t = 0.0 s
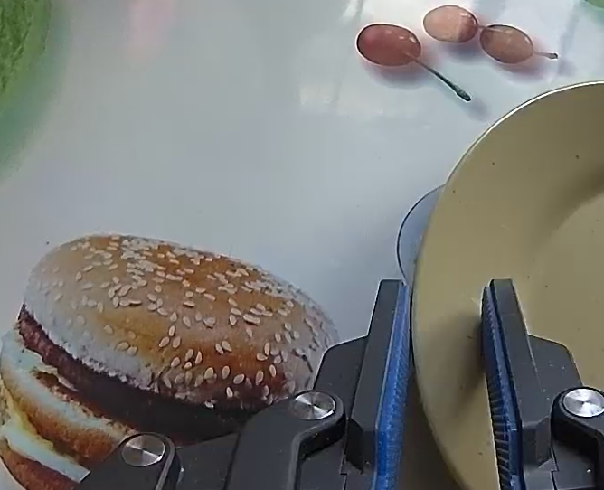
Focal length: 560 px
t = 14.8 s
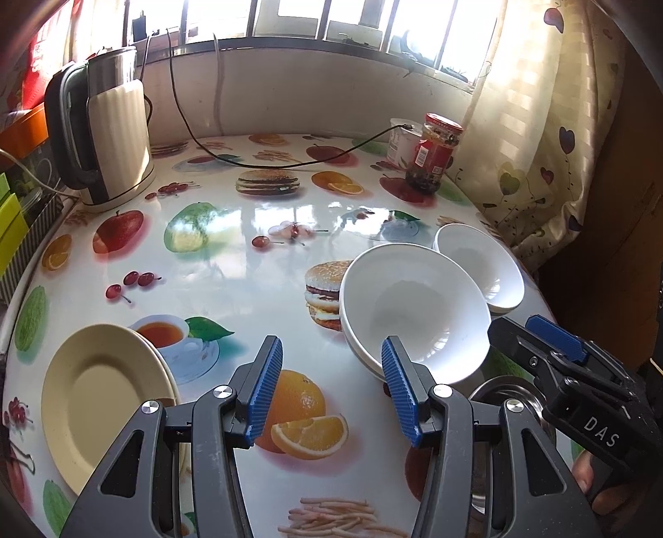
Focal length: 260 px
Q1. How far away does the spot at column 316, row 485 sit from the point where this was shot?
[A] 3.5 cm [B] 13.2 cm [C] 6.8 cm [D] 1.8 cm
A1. B

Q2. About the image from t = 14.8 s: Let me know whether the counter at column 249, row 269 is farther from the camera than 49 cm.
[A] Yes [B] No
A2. B

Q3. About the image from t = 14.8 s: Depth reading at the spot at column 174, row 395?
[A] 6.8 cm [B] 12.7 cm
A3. B

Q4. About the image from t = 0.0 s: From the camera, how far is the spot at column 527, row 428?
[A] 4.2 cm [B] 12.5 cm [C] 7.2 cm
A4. C

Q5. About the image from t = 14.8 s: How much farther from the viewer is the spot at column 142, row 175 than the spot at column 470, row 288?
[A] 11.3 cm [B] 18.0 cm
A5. A

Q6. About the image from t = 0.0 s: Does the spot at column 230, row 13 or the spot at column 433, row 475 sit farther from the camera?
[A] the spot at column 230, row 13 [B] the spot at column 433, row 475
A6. A

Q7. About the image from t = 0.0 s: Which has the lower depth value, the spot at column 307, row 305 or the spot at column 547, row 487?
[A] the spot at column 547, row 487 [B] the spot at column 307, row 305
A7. A

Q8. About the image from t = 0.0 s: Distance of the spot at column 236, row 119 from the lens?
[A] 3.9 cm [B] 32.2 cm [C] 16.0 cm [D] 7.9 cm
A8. C

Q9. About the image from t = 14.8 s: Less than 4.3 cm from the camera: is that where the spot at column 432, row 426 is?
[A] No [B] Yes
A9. A

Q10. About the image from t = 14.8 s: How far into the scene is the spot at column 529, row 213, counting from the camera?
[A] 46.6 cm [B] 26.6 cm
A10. A

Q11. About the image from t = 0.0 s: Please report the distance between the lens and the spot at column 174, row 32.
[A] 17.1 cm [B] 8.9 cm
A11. A

